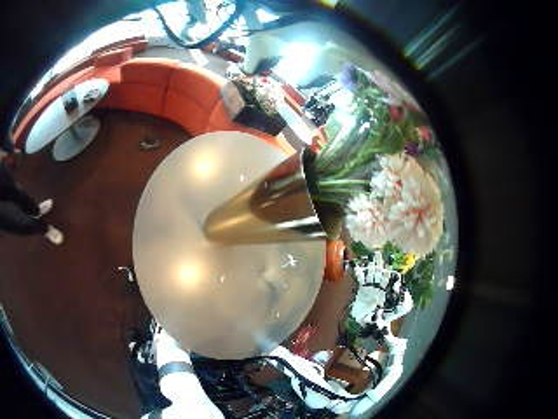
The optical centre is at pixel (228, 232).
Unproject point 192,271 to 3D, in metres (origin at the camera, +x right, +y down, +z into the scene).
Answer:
(-0.084, 0.097, 0.313)

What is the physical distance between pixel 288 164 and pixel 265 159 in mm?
451

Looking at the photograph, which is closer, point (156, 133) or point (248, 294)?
point (248, 294)

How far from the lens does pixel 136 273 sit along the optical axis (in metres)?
0.253

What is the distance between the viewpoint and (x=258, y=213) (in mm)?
150

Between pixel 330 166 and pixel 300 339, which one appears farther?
pixel 300 339

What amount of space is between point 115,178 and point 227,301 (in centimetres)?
121.7

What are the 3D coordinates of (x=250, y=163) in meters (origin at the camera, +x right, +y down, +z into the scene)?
(0.087, -0.252, 0.437)

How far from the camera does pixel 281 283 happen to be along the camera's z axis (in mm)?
447

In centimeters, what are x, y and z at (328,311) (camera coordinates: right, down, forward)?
(227.0, 175.6, 212.1)

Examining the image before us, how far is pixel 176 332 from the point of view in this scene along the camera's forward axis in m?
0.273

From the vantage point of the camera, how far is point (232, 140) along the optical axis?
41.4 centimetres

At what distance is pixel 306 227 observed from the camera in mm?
109

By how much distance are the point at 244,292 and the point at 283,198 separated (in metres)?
0.338

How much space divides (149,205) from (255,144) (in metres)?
0.464

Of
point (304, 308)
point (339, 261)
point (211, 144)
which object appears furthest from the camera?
point (339, 261)

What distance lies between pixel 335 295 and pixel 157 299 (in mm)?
3650

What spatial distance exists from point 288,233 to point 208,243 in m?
0.237

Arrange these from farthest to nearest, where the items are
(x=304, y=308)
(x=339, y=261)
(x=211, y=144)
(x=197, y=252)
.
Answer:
(x=339, y=261) > (x=304, y=308) > (x=211, y=144) > (x=197, y=252)

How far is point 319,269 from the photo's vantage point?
598 millimetres

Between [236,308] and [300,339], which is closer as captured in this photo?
[236,308]

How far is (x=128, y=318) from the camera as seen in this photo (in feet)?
2.485

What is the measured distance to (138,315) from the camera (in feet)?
2.634
